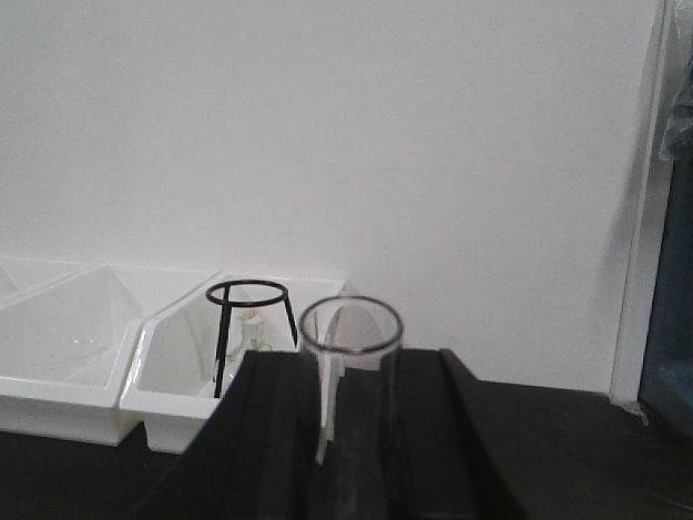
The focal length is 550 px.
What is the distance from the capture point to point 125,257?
2.281 ft

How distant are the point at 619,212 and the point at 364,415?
22.48 inches

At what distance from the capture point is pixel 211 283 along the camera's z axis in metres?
0.627

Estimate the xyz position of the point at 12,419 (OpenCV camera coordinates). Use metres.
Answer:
(-0.305, 0.146, 0.510)

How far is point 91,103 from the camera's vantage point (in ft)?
2.144

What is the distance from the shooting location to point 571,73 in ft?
1.864

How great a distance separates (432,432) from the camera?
0.090m

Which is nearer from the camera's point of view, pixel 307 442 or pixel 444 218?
pixel 307 442

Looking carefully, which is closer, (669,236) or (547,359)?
(669,236)

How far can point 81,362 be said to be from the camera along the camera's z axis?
2.085ft

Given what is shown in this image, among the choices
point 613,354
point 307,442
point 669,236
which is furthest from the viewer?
point 613,354

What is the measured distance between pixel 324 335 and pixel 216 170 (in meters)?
0.568

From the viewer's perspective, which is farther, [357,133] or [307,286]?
[307,286]

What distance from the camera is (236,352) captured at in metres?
0.555

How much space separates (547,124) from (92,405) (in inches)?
20.28

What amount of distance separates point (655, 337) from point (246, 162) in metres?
0.488

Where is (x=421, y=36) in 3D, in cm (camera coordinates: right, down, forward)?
(8.0, -23.9, 58.1)

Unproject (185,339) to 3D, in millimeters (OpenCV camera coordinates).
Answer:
(-164, 81, 564)

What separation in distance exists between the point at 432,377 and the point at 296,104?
554mm

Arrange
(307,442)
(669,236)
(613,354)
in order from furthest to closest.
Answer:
(613,354) → (669,236) → (307,442)

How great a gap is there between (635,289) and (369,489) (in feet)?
1.920

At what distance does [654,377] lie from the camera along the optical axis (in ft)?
1.922

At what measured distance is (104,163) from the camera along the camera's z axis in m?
0.669
